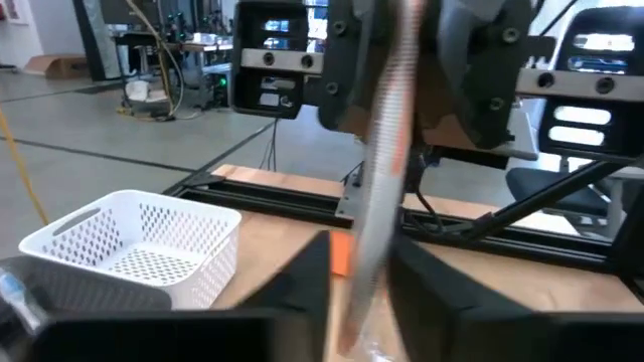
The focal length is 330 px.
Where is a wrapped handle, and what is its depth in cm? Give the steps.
Position in the image: (364, 272)
Edge pixels: (364, 173), (404, 179)
Size in pixels = √((404 - 364)² + (179 - 173)²) = 40 px
Actual size ≈ 1.1 cm
Depth = focal length × actual size / size in pixels = 330 × 1.1 / 40 = 9.1 cm
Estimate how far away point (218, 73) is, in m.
4.608
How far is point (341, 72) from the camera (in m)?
0.134
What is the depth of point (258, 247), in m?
0.491
